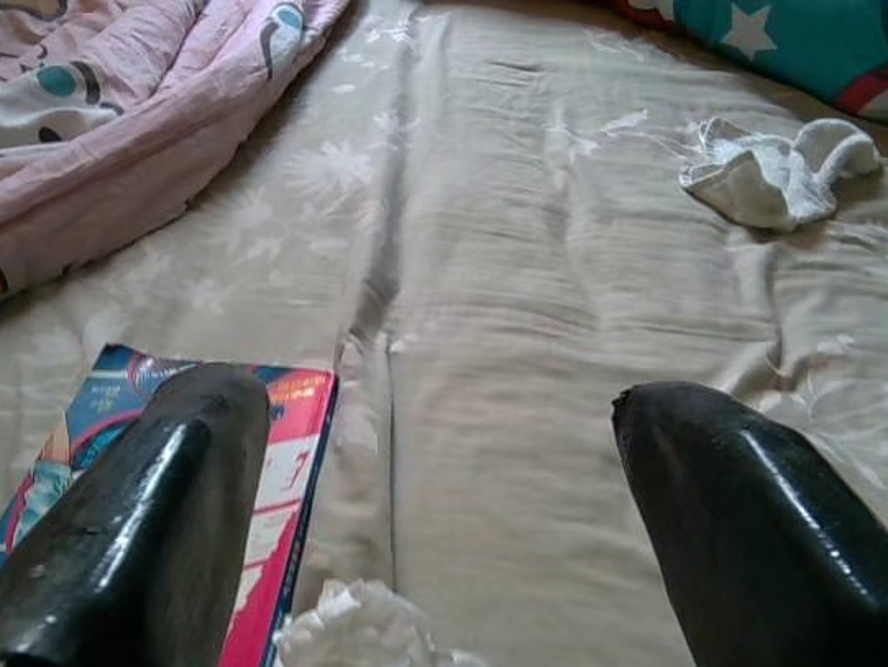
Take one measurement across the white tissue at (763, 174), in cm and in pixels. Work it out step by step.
Actual size ≈ 17.8 cm
Edges: (682, 174), (859, 174)
Size in the image = 859 - 682 = 177 px
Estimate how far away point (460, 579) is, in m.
0.34
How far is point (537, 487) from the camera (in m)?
0.38
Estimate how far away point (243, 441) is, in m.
0.09
